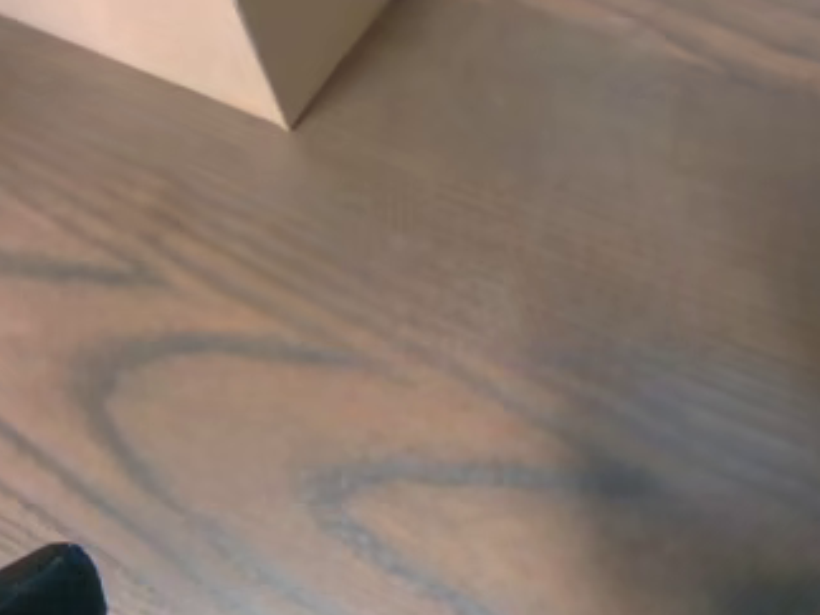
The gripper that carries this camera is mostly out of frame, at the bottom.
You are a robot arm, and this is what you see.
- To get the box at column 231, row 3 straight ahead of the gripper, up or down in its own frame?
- up
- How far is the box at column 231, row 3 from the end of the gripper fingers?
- ~243 millimeters
